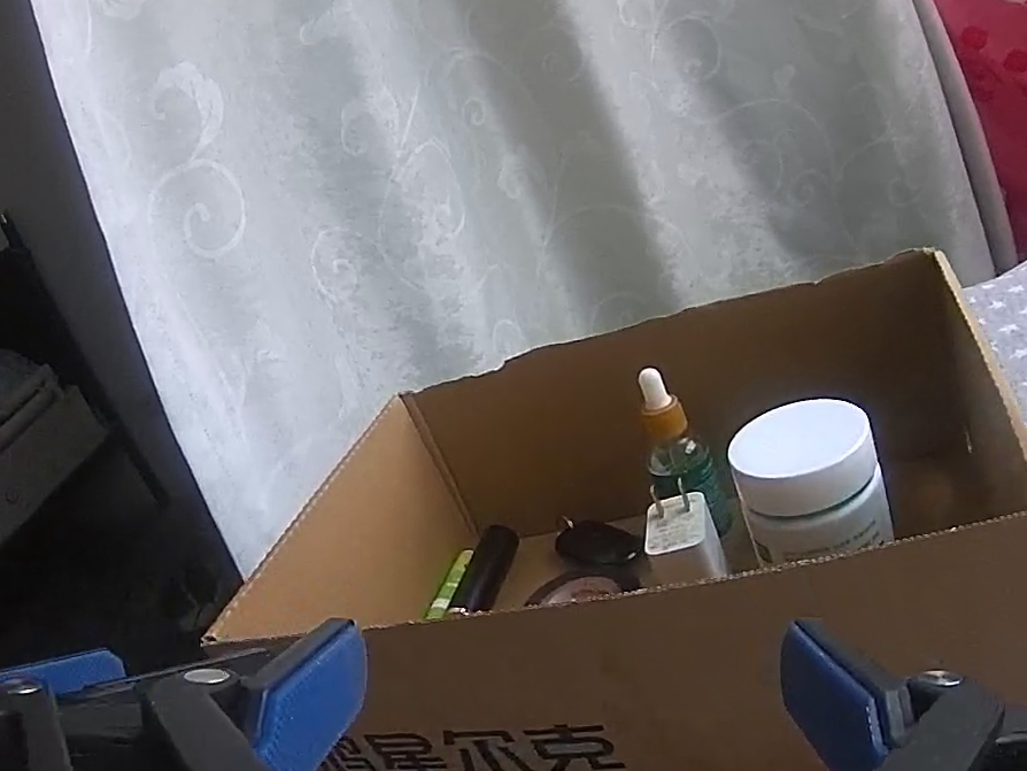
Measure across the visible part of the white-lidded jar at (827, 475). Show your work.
Actual size ≈ 4.9 cm
Endpoints: (738, 498), (879, 463)
Size in pixels = √((879 − 738)² + (498 − 463)²) = 145 px
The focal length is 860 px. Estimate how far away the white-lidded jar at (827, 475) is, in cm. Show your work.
Distance = focal length × actual size / size in pixels = 860 × 4.9 / 145 = 29.1 cm
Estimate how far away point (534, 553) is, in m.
0.491
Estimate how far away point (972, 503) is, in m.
0.378
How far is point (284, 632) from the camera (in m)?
0.351
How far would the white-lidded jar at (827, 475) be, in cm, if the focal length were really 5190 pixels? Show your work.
Distance = focal length × actual size / size in pixels = 5190 × 4.9 / 145 = 175.4 cm
